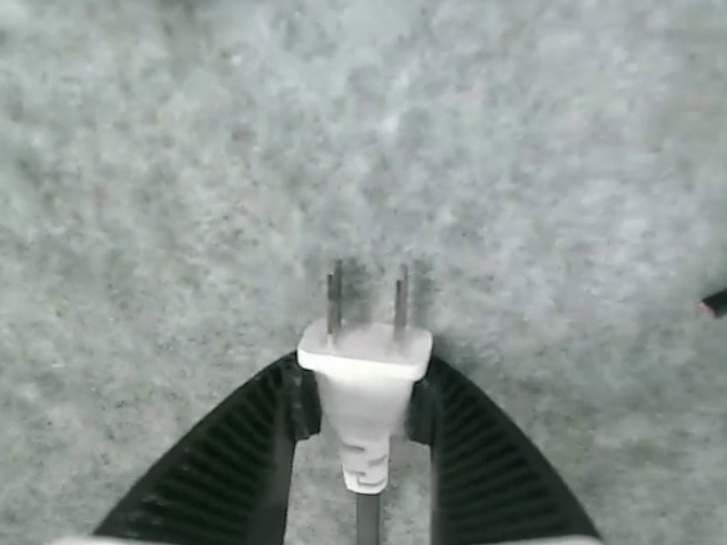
nearer item, the point at [163, 105] vs the point at [34, 403]: point at [163, 105]
true distance the point at [660, 30] to the point at [273, 105] (centimeters): 6
camera depth of the point at [447, 21] (centimeters): 9
depth reading for the white two-prong plug at [362, 361] (centimeters): 11
the point at [553, 272] z-depth (centimeters): 10
point-to-point distance the white two-prong plug at [362, 361]–the point at [34, 403] (centimeters): 8
viewer distance to the point at [660, 30] (centimeters): 8
